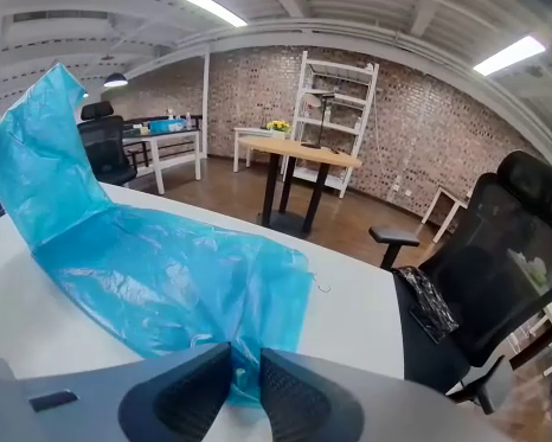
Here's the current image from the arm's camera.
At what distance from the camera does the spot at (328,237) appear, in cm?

176.3 cm from the camera.

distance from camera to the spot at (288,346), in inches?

The spot at (288,346) sits about 4.1 in away.

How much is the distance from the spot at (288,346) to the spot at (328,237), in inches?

approx 68.4 in

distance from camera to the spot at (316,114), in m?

The depth is 3.015 m.

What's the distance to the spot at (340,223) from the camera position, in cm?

Close to 209.1 cm.

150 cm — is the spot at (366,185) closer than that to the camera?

No

